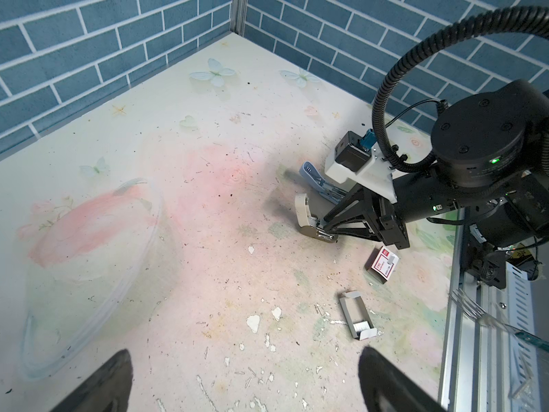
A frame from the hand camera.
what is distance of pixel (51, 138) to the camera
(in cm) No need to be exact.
about 36 centimetres
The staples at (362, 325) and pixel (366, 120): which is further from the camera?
pixel (366, 120)
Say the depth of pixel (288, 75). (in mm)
about 663 millimetres
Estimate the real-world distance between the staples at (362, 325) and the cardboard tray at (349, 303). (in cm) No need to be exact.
about 3 centimetres
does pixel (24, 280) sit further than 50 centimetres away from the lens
no
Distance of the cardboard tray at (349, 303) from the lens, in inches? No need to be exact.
about 14 inches
